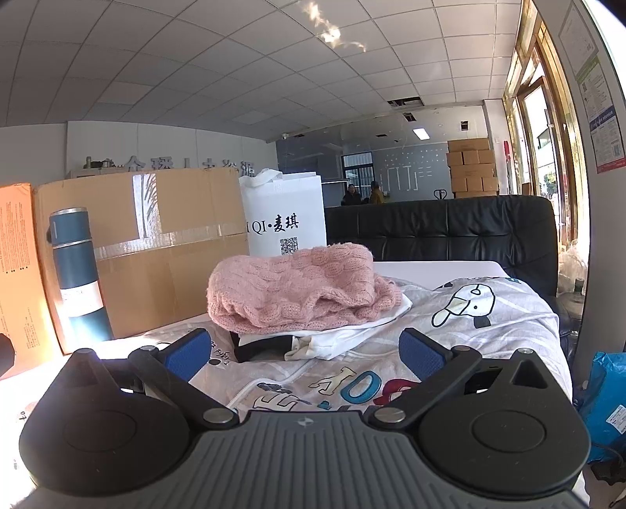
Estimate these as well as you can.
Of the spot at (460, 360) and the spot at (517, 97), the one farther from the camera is the spot at (517, 97).
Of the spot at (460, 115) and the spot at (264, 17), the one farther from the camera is the spot at (460, 115).
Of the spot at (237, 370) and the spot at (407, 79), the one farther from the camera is the spot at (407, 79).
